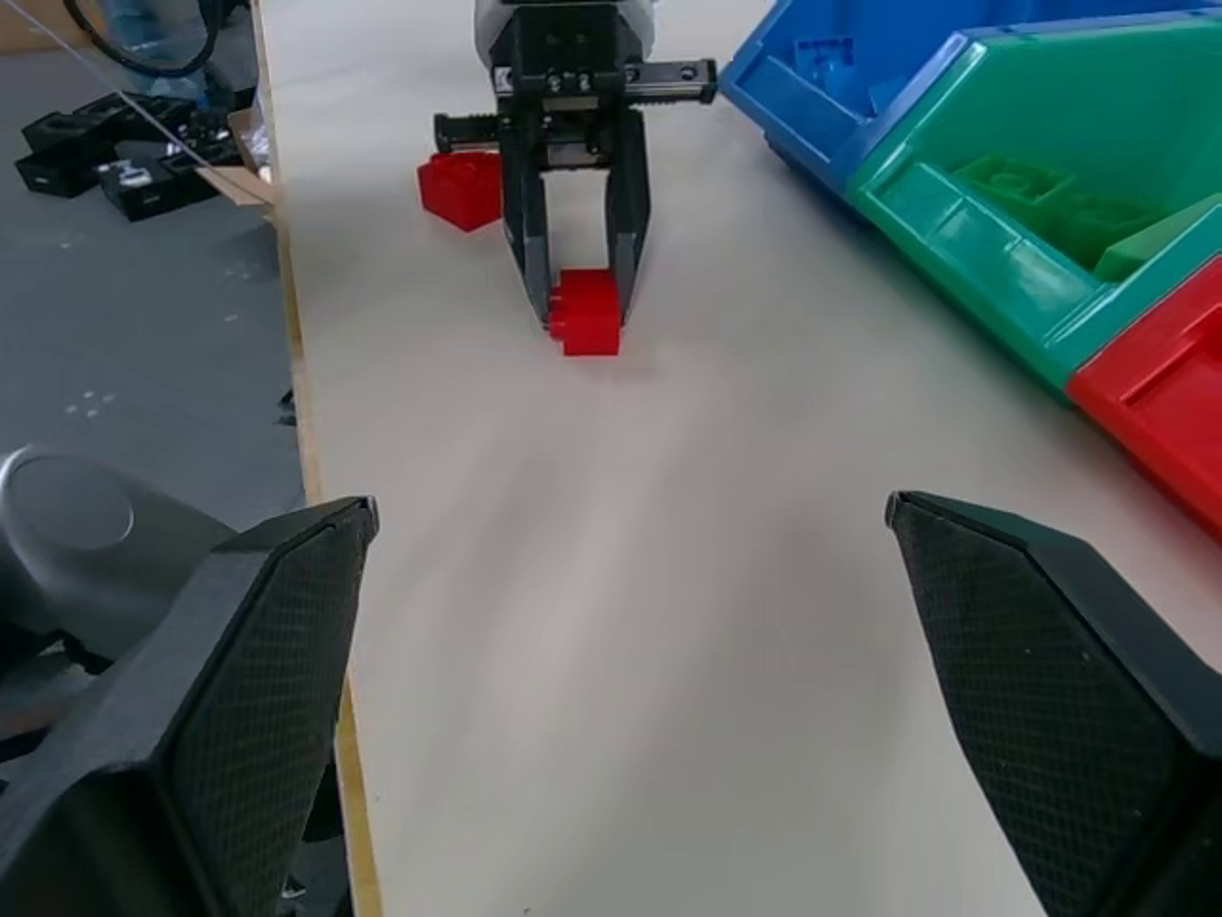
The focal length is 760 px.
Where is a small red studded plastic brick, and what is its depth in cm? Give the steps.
Position in the image: (583, 323)
Endpoints: (550, 313), (619, 313)
Apparent span = 619 - 550 = 69 px
Actual span: about 2.3 cm
Depth = focal length * actual span / apparent span = 760 * 2.3 / 69 = 25.3 cm
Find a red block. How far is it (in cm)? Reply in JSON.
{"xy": [1152, 386], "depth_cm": 19.7}
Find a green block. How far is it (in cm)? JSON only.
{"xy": [1003, 176], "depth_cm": 27.1}
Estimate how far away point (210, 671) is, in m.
0.060
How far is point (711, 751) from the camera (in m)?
0.160
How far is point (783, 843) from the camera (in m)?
0.146
